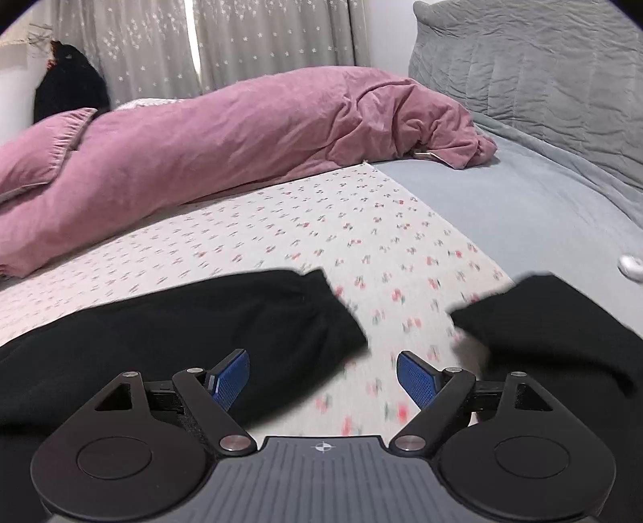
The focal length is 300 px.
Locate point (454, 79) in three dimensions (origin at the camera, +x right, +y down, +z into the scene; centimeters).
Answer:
(51.6, -82.2, 91.6)

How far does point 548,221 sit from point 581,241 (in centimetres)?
6.7

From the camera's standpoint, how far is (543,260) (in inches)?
12.15

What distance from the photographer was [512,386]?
0.07 m

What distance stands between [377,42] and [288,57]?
2.138 feet

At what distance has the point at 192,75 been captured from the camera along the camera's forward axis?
1.60 metres

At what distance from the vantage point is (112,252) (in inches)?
17.20

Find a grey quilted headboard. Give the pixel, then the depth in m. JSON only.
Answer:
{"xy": [542, 76], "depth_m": 0.532}

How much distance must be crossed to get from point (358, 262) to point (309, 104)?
1.300 ft

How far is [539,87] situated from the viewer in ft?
1.83

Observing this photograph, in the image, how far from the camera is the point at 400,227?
387mm

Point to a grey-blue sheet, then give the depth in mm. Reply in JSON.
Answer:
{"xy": [514, 209], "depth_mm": 409}

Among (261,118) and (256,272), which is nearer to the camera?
(256,272)

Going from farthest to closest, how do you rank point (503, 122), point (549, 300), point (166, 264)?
1. point (503, 122)
2. point (166, 264)
3. point (549, 300)

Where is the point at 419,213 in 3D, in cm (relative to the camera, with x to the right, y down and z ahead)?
(13.5, -10.1, 41.0)

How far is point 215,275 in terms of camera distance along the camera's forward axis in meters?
0.34

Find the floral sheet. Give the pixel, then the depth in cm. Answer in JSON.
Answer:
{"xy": [281, 225], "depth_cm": 42.9}

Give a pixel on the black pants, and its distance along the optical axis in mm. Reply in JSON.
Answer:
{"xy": [200, 322], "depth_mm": 274}

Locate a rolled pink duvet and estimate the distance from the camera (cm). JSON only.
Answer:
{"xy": [225, 136], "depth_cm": 48.8}

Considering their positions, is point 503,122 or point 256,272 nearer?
point 256,272

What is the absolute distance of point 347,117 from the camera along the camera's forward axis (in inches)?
21.54

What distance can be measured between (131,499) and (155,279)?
375 millimetres
